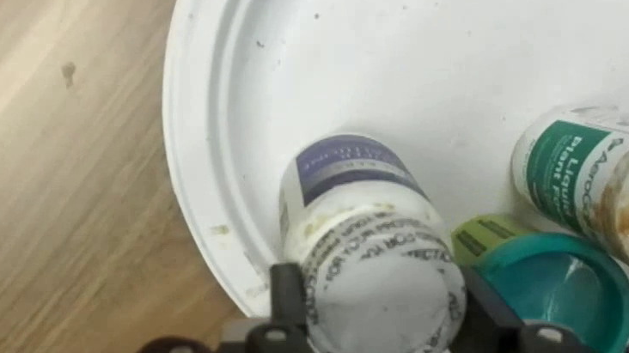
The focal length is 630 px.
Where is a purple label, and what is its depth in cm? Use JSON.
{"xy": [355, 168], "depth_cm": 18.8}
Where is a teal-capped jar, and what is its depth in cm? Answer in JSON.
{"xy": [554, 283], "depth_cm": 18.9}
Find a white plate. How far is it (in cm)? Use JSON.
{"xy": [481, 17], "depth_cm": 22.0}
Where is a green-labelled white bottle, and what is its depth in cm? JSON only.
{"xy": [576, 162], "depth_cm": 18.4}
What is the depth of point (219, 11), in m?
0.205
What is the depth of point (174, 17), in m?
0.205
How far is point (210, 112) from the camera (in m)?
0.215
